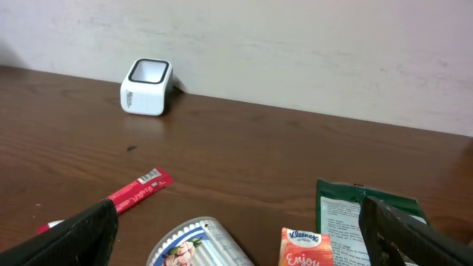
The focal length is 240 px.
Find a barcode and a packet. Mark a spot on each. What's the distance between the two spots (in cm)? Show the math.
Barcode: at (153, 174), depth ≈ 33.9 cm
Packet: at (306, 248), depth ≈ 23.7 cm
Gap across the image ≈ 19.5 cm
Depth gap = 33.9 − 23.7 = 10.2 cm
Total distance = √(gap across the image² + depth gap²) = √(19.5² + 10.2²) = 22.0 cm
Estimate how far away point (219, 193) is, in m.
0.336
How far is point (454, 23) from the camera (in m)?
0.488
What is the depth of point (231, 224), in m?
0.295
